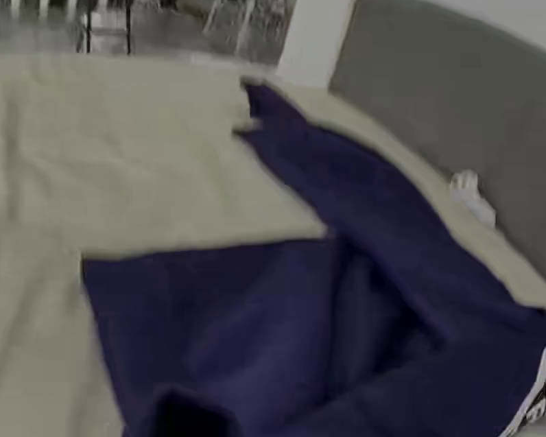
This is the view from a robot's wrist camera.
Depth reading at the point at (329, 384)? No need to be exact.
26 cm
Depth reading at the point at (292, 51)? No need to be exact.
159 cm
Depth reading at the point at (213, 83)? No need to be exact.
88 cm
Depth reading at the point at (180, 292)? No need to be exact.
28 cm
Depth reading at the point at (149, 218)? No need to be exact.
37 cm
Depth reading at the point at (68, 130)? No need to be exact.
47 cm
